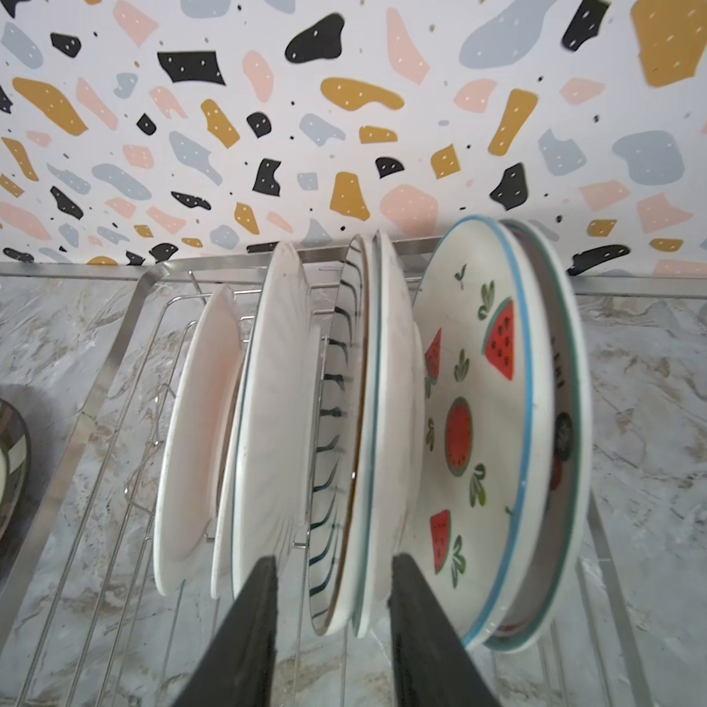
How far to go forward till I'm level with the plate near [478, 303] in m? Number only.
0.137
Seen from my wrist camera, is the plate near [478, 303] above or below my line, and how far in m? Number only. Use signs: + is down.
-0.016
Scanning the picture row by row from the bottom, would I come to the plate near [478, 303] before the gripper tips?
no
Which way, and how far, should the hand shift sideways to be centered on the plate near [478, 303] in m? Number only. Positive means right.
0.075
